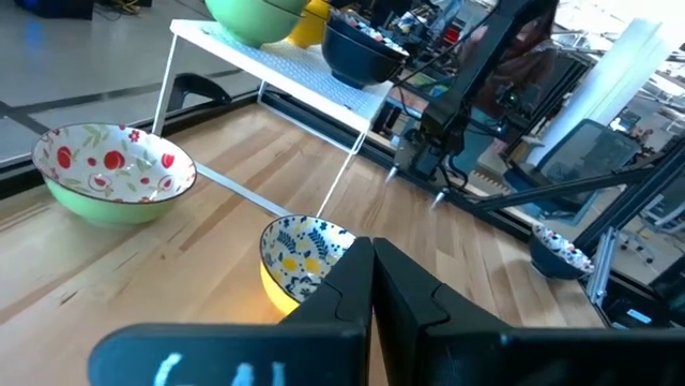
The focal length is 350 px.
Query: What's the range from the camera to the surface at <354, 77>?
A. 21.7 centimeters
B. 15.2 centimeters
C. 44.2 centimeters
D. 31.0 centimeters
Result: C. 44.2 centimeters
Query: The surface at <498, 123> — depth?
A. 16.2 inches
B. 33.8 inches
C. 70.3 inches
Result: C. 70.3 inches
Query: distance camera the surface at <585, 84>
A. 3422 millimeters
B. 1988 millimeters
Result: A. 3422 millimeters
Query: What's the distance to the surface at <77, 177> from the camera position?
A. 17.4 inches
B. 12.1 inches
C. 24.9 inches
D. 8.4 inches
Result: B. 12.1 inches
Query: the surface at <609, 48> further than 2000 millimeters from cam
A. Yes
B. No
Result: A. Yes
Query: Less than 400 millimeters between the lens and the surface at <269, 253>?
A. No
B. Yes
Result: B. Yes
